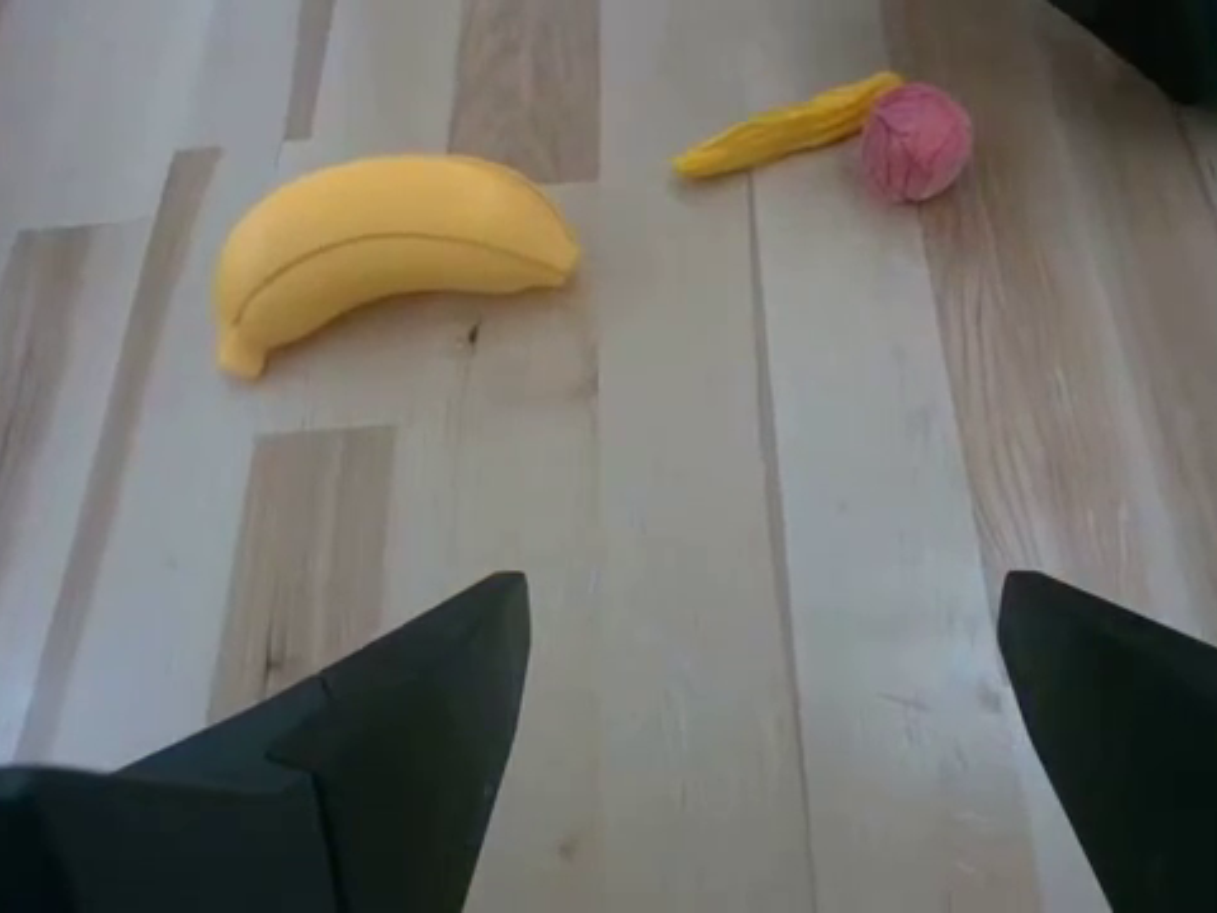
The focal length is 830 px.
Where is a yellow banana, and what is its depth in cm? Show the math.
Pixel: (394, 242)
Endpoints: (213, 295), (549, 195)
Span in pixels = √((549 - 213)² + (295 - 195)²) = 351 px
Actual span ≈ 8.7 cm
Depth = focal length · actual span / span in pixels = 830 · 8.7 / 351 = 20.6 cm
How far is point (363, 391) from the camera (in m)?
0.21
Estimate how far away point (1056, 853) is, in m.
0.16
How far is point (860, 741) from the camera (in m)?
0.17
